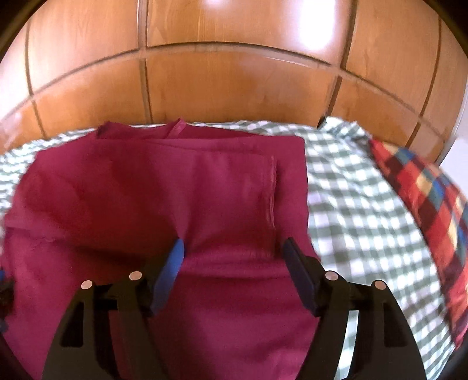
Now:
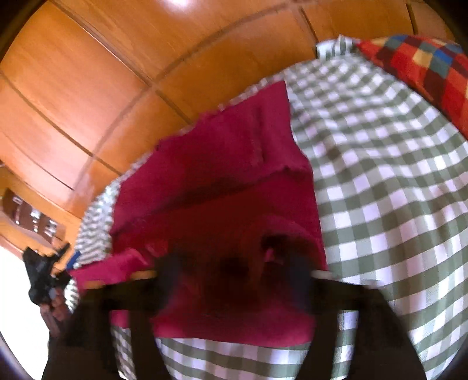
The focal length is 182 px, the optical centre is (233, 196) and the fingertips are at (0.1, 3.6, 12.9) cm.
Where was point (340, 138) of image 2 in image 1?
[349, 240]
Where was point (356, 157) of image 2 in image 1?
[362, 268]
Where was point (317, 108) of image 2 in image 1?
[326, 191]
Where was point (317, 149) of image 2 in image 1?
[324, 244]
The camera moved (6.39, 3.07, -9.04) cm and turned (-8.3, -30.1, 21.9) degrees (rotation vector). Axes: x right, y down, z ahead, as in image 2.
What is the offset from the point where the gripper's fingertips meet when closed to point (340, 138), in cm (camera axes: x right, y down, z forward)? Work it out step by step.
Match in image 1: (349, 240)
Lens distortion: too large to triangulate
Estimated depth ≈ 16.1 cm
Right of the camera ≈ 11.3 cm
Down from the camera ≈ -6.1 cm
From the fingertips = (right, down, depth) - fingertips = (11.3, -6.1, 16.1) - (0.1, 3.6, 12.9) = (11.2, -9.7, 3.2) cm
Would the fingertips close on that exact spot? no
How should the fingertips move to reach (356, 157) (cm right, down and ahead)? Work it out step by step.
Match in image 1: (362, 268)
Lens distortion: too large to triangulate
Estimated depth ≈ 14.1 cm
Right of the camera ≈ 11.7 cm
Down from the camera ≈ -3.7 cm
From the fingertips = (right, down, depth) - fingertips = (11.7, -3.7, 14.1) - (0.1, 3.6, 12.9) = (11.6, -7.3, 1.2) cm
Would the fingertips close on that exact spot? no
